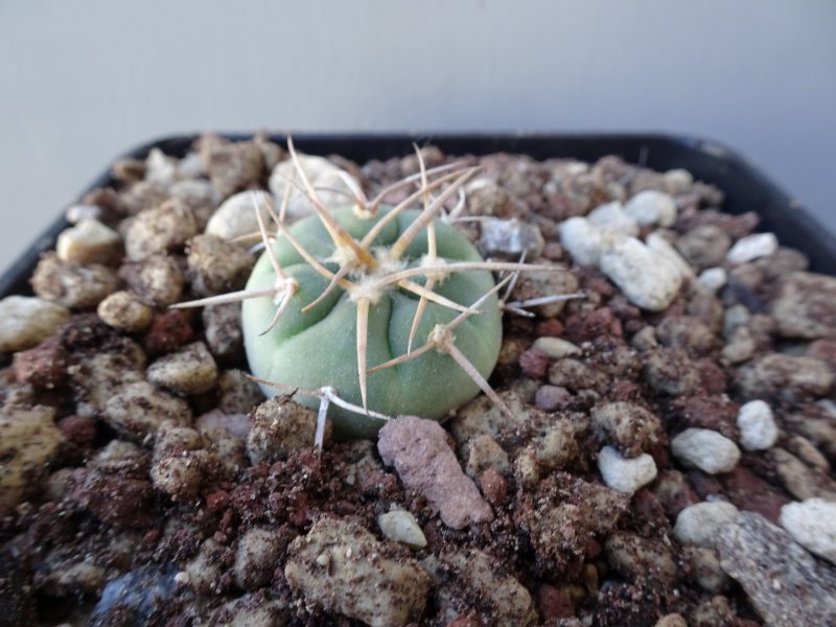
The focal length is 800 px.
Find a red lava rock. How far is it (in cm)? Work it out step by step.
Location: (432, 469)
Edge pixels: (389, 421), (479, 521)
Apparent size = √((479 − 389)² + (521 − 421)²) = 135 px
Real size ≈ 1.0 cm
Depth = focal length × real size / apparent size = 800 × 1.0 / 135 = 5.9 cm
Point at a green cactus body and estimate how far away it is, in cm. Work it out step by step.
Location: (387, 334)
Edge pixels: (242, 314), (500, 339)
Apparent size = √((500 − 242)² + (339 − 314)²) = 259 px
Real size ≈ 2.1 cm
Depth = focal length × real size / apparent size = 800 × 2.1 / 259 = 6.5 cm
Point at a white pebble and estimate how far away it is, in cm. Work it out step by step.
Location: (317, 179)
Edge pixels: (270, 182), (358, 187)
Apparent size = √((358 − 270)² + (187 − 182)²) = 88 px
Real size ≈ 1.1 cm
Depth = focal length × real size / apparent size = 800 × 1.1 / 88 = 10.0 cm
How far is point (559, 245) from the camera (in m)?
0.088
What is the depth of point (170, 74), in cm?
12.0
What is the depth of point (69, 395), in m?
0.069
